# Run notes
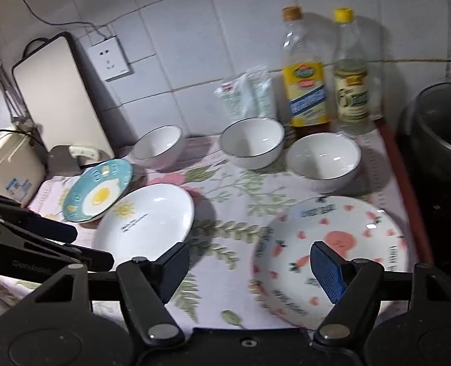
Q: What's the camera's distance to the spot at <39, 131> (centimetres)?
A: 73.0 cm
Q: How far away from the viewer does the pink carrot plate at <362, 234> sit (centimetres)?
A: 36.3 cm
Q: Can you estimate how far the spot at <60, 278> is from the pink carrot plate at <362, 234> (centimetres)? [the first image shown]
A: 37.5 cm
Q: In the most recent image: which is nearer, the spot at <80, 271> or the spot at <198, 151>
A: the spot at <80, 271>
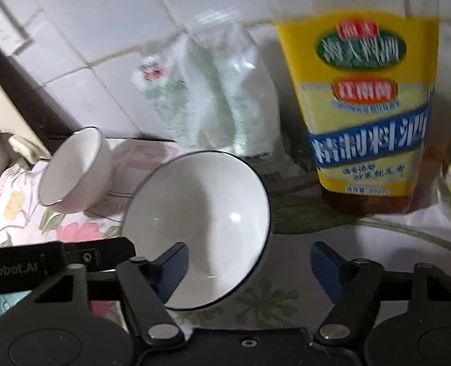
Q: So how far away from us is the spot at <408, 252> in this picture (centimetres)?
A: 17.6 cm
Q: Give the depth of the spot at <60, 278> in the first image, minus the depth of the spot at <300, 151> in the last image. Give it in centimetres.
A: -16.5 cm
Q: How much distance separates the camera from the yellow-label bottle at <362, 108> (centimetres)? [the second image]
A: 12.6 cm
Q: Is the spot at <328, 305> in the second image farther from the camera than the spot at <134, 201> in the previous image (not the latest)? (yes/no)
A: no
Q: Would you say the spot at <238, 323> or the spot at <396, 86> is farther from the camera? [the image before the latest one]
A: the spot at <396, 86>
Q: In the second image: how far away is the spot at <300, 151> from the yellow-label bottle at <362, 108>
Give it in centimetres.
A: 11.7 cm
